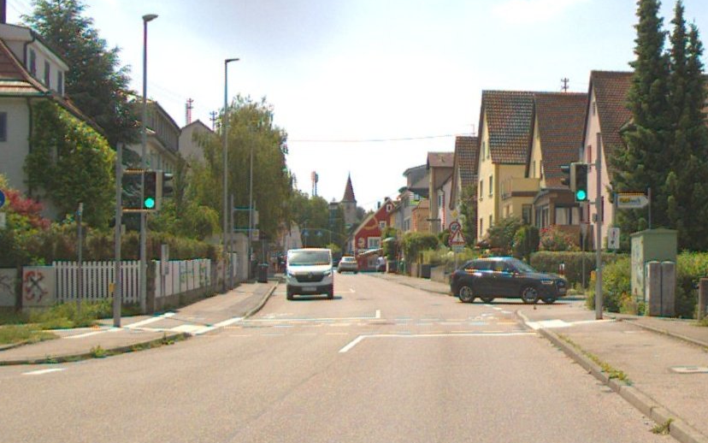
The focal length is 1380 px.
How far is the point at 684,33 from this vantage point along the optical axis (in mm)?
57717

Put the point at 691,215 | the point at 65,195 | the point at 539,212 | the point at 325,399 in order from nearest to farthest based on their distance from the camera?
the point at 325,399
the point at 65,195
the point at 691,215
the point at 539,212

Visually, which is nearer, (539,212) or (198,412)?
(198,412)

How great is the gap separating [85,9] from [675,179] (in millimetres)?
30470

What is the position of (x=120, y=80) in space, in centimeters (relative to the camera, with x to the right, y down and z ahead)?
(-1122, -647, 6855)

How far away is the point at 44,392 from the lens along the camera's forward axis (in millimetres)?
16328

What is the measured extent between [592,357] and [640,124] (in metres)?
40.2

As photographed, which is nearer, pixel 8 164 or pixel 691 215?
pixel 8 164

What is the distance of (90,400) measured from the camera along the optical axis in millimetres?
15143

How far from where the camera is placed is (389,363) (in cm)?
2085

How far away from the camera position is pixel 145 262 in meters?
39.4

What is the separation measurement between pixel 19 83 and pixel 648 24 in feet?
84.5

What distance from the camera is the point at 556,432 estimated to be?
11.7m

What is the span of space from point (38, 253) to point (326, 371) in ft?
73.5

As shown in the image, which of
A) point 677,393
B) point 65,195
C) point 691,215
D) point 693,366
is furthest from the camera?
point 691,215

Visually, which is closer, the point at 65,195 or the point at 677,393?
the point at 677,393

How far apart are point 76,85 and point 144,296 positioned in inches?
1270

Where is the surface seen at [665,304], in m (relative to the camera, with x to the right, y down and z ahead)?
(7.96, 2.02, 34.77)

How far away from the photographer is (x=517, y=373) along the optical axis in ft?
60.4

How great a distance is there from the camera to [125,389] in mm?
16565

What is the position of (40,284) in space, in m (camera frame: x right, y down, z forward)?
(-8.57, 1.65, 39.17)

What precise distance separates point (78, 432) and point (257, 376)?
21.4ft

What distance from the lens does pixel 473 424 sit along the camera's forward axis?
1235cm
